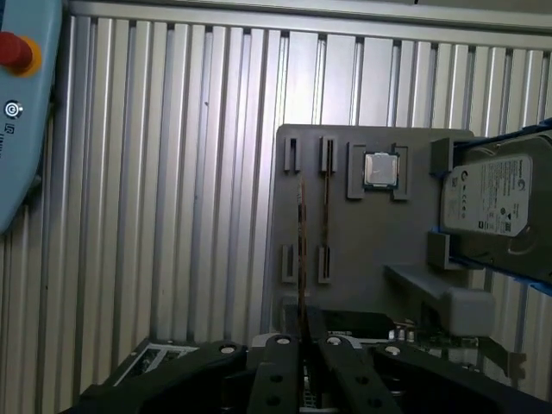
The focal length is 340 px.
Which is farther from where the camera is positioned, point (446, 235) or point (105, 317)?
point (105, 317)

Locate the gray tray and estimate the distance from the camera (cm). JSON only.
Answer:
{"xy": [345, 260], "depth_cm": 34.9}

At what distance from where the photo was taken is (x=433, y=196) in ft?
1.138

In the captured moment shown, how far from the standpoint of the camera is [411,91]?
35.0 cm

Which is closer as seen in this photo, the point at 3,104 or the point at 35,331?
the point at 3,104

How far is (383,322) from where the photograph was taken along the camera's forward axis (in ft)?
0.985

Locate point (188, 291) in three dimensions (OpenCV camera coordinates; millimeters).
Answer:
(-92, 84, 356)

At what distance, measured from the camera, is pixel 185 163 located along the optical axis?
351mm

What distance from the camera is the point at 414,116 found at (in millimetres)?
351

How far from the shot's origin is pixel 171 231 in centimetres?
35.3

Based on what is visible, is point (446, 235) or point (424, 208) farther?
point (424, 208)

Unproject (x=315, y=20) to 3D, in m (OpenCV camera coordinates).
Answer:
(0.040, -0.195, 0.347)

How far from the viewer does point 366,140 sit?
344 mm

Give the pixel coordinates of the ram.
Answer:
(301, 250)

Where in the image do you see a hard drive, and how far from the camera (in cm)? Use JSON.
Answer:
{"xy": [492, 208], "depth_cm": 26.6}

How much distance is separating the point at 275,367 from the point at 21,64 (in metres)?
0.353

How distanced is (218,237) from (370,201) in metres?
0.160

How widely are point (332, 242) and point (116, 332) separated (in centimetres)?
24.5

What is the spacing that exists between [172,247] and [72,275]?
10.9 cm

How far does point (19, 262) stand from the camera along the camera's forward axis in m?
0.354
